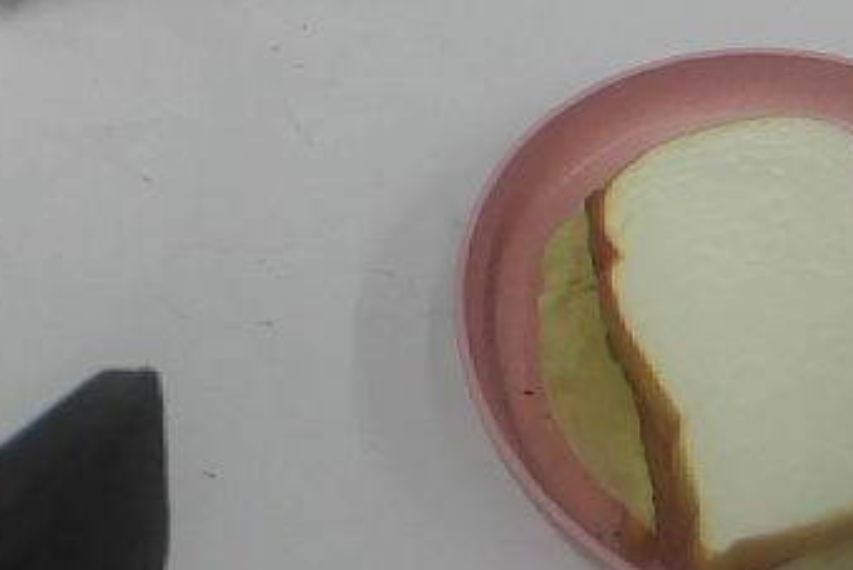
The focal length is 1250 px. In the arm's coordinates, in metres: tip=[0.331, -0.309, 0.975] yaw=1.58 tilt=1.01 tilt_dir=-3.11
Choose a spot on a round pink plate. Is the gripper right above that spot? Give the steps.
Round pink plate: pixel (553, 207)
Where the gripper would land: below the picture
Gap right in the picture ≈ 0.011 m
Gap up in the picture ≈ 0.193 m
Picture right, in the arm's axes = (cos(yaw), sin(yaw)) = (cos(1.58), sin(1.58)) = (-0.009, 1.000)
Picture up, in the arm's axes = (-sin(yaw), cos(yaw)) = (-1.000, -0.009)
Move = gap right × picture right + gap up × picture up = 0.011 × (-0.009, 1.000) + 0.193 × (-1.000, -0.009) = (-0.193, 0.009) m
New position = tip + move = (0.331, -0.309) + (-0.193, 0.009) = (0.138, -0.300) m
Length of the move = √((-0.193)² + 0.009²) = 0.193 m
Lined up (within 0.02 m)? 0.193 ≥ 0.02, so no
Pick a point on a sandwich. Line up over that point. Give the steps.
Sandwich: pixel (799, 330)
Where the gripper would land: below the picture
Gap right in the picture ≈ 0.078 m
Gap up in the picture ≈ 0.120 m
Picture right, in the arm's axes = (cos(yaw), sin(yaw)) = (cos(1.58), sin(1.58)) = (-0.009, 1.000)
Picture up, in the arm's axes = (-sin(yaw), cos(yaw)) = (-1.000, -0.009)
Move = gap right × picture right + gap up × picture up = 0.078 × (-0.009, 1.000) + 0.120 × (-1.000, -0.009) = (-0.121, 0.077) m
New position = tip + move = (0.331, -0.309) + (-0.121, 0.077) = (0.210, -0.232) m
Length of the move = √((-0.121)² + 0.077²) = 0.143 m
Already lined up (within 0.02 m)? 0.143 ≥ 0.02, so no
